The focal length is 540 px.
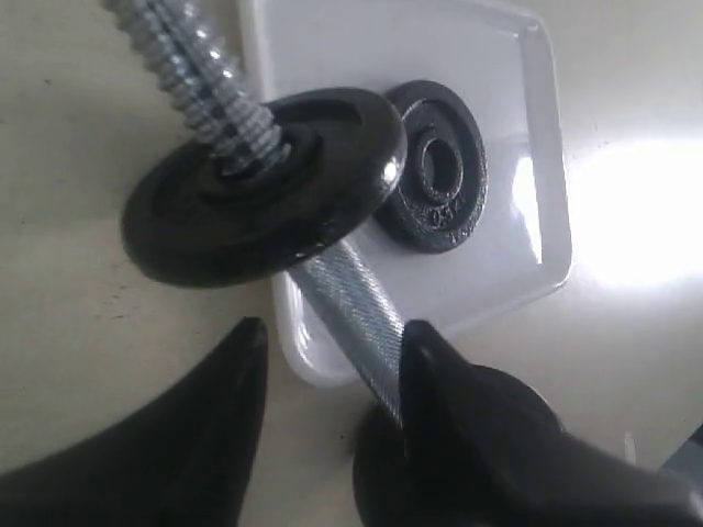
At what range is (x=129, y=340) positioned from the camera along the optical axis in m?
0.184

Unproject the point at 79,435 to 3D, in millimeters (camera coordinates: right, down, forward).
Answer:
(-85, 62, 172)

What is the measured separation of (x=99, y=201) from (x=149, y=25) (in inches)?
2.77

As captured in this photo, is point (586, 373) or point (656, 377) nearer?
point (586, 373)

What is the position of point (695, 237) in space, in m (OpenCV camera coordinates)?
(0.359, -0.002, 0.566)

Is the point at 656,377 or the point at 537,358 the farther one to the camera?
the point at 656,377

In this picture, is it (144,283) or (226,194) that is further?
(144,283)

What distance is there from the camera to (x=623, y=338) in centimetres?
43.6

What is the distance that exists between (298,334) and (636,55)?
17.25 inches

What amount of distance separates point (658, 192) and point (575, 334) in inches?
8.16

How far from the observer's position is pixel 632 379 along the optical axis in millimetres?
442

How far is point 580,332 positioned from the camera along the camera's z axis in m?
0.392

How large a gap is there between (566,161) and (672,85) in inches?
9.93

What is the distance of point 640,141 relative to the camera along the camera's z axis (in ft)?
1.602

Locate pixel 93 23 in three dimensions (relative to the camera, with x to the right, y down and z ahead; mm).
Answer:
(-87, -73, 185)

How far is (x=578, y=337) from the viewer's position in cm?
38.9

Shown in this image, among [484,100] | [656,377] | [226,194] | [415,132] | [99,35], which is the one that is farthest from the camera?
[656,377]

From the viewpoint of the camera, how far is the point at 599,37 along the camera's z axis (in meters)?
0.448

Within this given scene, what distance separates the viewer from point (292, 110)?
194mm

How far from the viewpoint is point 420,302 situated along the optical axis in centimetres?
28.4

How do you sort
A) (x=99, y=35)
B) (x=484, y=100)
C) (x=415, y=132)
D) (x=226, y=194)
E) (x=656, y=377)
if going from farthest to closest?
(x=656, y=377) > (x=484, y=100) > (x=415, y=132) > (x=99, y=35) > (x=226, y=194)

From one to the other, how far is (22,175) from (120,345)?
6.2 centimetres

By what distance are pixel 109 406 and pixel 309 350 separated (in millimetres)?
83
